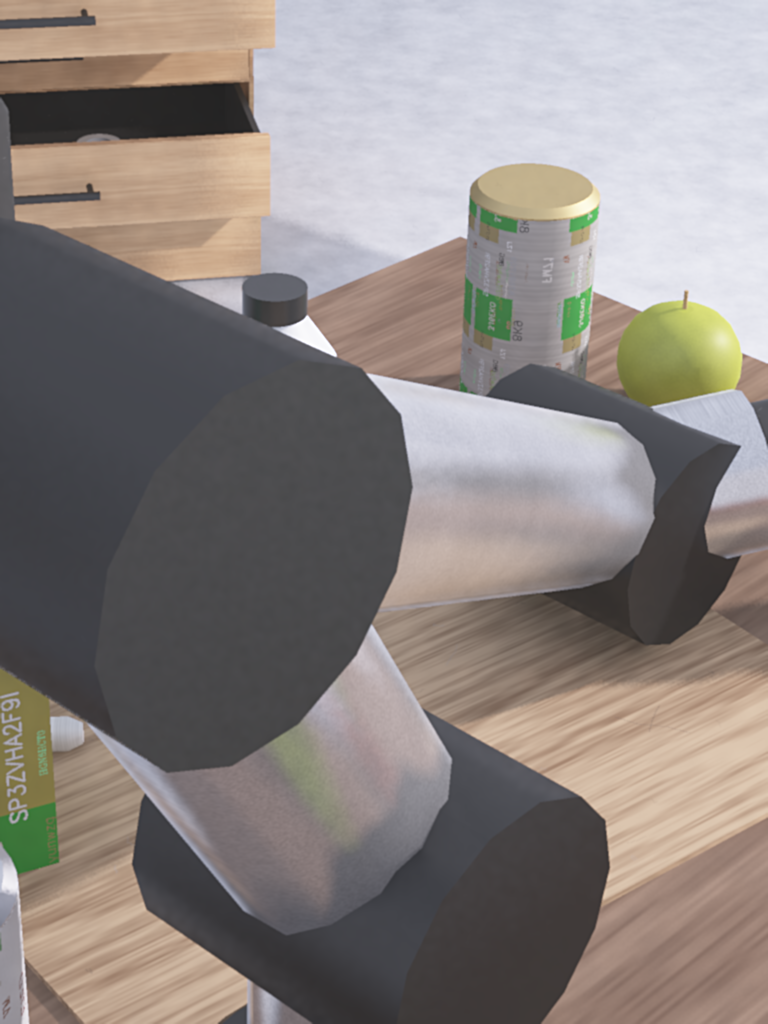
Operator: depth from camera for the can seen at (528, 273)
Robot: 110.5 cm
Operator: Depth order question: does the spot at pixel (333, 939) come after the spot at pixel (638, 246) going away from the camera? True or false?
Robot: false
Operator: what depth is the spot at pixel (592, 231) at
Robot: 111.1 cm
